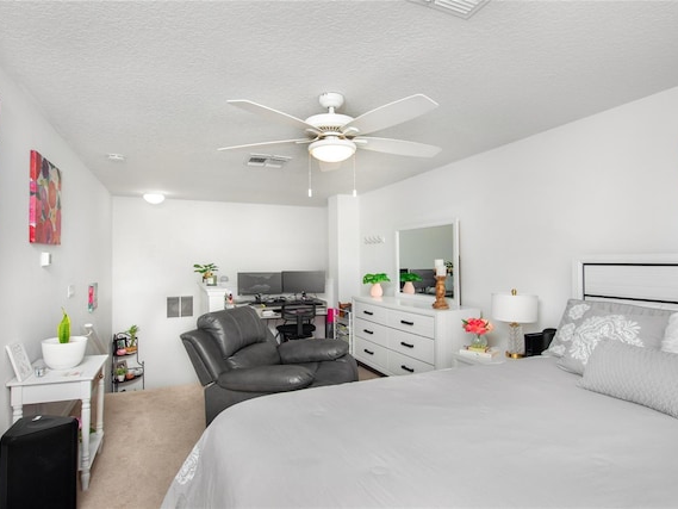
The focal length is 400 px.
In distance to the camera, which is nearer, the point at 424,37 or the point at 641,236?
the point at 424,37

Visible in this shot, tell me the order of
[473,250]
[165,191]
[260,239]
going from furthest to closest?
[260,239] → [165,191] → [473,250]

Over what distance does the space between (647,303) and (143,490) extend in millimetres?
3290

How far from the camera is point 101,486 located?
2.52 metres

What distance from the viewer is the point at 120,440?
10.5 ft

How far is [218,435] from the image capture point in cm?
168

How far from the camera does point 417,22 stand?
1.71 metres

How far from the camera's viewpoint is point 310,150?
2486mm

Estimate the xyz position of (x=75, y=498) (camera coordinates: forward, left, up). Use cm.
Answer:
(210, 135, -125)

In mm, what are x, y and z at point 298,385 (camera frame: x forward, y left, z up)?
(2572, 255, -830)

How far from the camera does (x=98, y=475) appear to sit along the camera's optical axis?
8.70 ft

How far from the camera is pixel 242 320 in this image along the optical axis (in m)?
3.31

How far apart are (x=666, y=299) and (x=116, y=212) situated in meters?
6.47

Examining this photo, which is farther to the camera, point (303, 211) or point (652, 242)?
point (303, 211)

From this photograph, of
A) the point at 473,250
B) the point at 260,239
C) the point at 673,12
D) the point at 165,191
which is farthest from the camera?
the point at 260,239

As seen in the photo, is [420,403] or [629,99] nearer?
[420,403]

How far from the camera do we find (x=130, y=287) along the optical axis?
241 inches

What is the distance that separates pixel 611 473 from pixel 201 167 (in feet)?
13.4

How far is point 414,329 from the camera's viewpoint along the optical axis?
13.4 ft

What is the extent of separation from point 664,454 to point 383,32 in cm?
192

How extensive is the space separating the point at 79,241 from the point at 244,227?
3090mm

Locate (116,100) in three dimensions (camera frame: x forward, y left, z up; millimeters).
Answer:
(2514, 1367, 944)

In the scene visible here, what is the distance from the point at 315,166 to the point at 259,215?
113 inches
